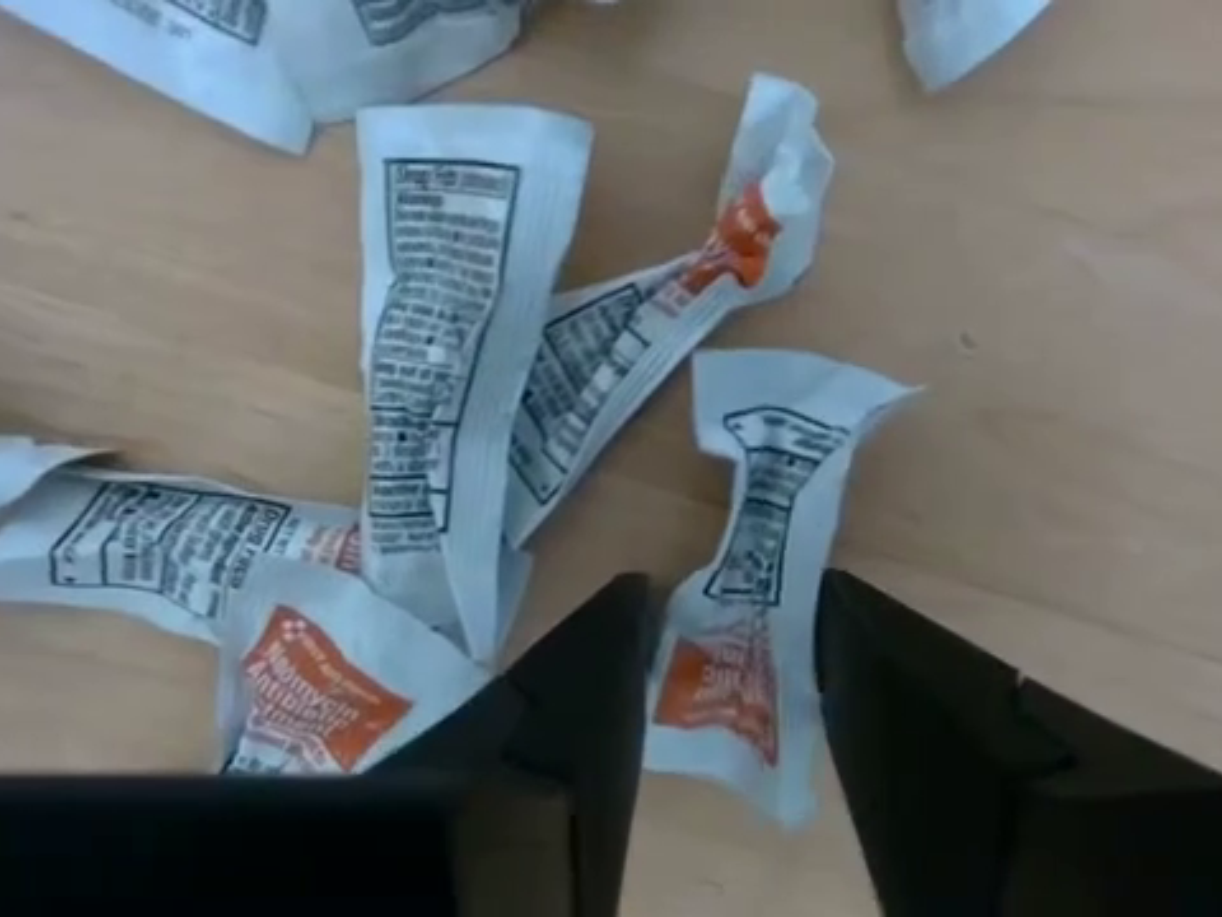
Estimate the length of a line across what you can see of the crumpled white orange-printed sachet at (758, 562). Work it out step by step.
Real size ≈ 5.3 cm
Edge pixels: (709, 777), (807, 355)
Apparent size = √((807 - 709)² + (777 - 355)²) = 433 px
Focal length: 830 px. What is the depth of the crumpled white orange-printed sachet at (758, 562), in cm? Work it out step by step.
Distance = focal length × real size / apparent size = 830 × 5.3 / 433 = 10.2 cm
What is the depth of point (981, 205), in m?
0.10
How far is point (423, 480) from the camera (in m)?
0.10
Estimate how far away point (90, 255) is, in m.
0.10
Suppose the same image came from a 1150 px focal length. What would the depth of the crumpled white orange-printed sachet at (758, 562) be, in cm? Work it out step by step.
Distance = focal length × real size / apparent size = 1150 × 5.3 / 433 = 14.1 cm
